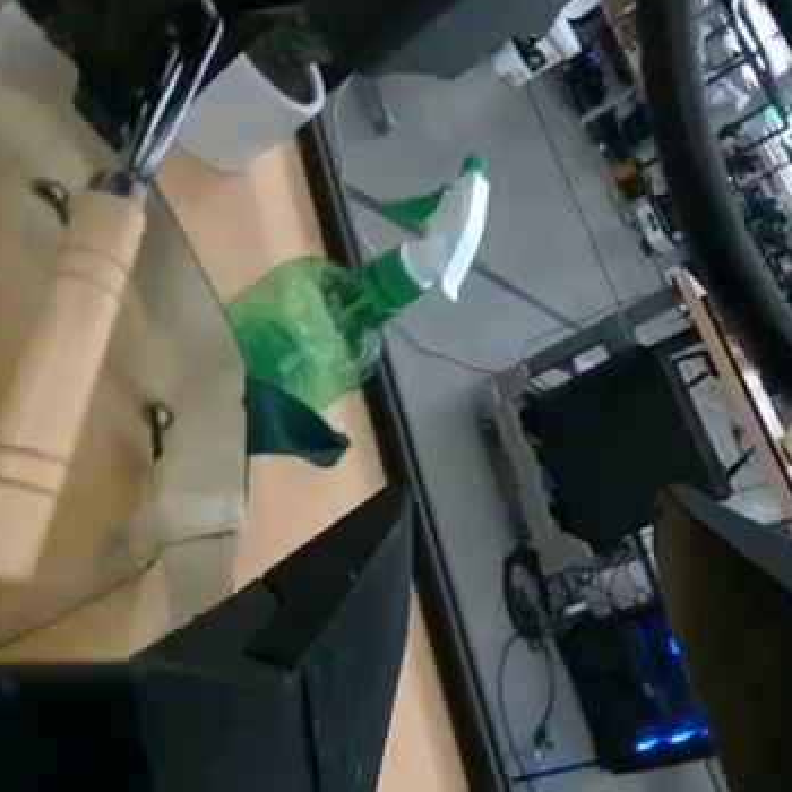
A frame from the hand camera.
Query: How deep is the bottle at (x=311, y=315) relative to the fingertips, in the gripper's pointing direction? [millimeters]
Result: Around 308 millimeters forward.
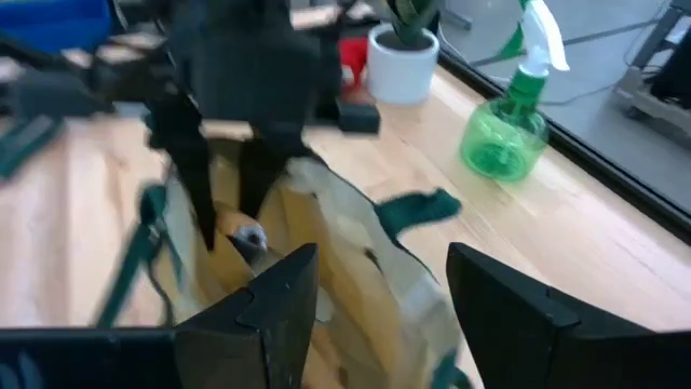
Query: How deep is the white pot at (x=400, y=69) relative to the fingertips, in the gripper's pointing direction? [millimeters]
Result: Around 391 millimeters forward.
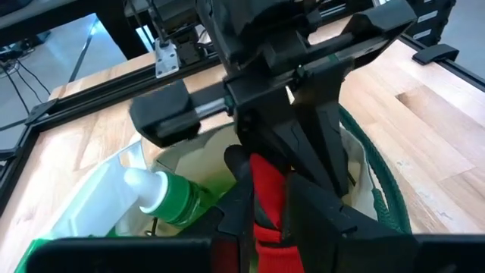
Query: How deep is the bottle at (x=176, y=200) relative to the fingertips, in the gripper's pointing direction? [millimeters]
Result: Around 35 millimeters forward.
